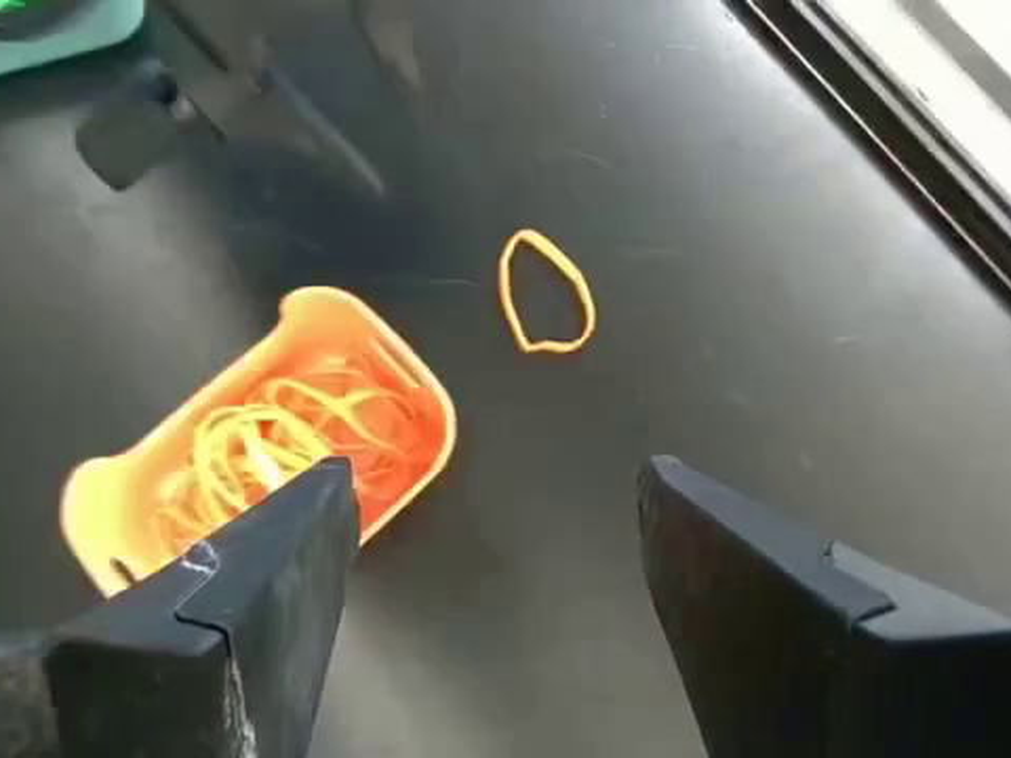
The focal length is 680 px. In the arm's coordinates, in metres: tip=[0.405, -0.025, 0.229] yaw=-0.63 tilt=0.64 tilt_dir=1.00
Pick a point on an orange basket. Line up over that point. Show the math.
Orange basket: at (268, 453)
Where the gripper would land: (485, 548)
Error right in the image ~ -0.102 m
Error up in the image ~ 0.042 m
Image right, in the arm's axes = (cos(yaw), sin(yaw)) = (cos(-0.63), sin(-0.63)) = (0.808, -0.589)
Image up, in the arm's axes = (-sin(yaw), cos(yaw)) = (0.589, 0.808)
Move = error right * image right + error up * image up = -0.102 * (0.808, -0.589) + 0.042 * (0.589, 0.808) = (-0.058, 0.094) m
Target = tip + move = (0.405, -0.025) + (-0.058, 0.094) = (0.347, 0.069) m
Length of the move = sqrt((-0.058)**2 + 0.094**2) = 0.110 m
Already lined up (within 0.02 m)? 0.110 >= 0.02, so no
